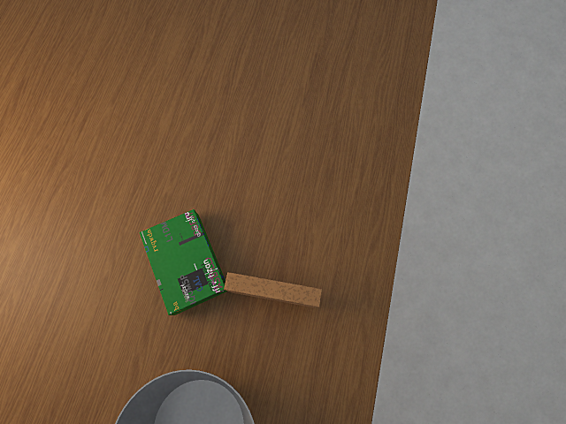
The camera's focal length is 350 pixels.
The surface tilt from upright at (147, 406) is 18 deg.
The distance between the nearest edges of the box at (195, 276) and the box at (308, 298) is 0.4 cm.
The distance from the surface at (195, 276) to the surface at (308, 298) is 16.9 cm.
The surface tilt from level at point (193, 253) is 0 deg.
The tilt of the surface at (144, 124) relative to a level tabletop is 0 deg.
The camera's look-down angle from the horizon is 74 deg.
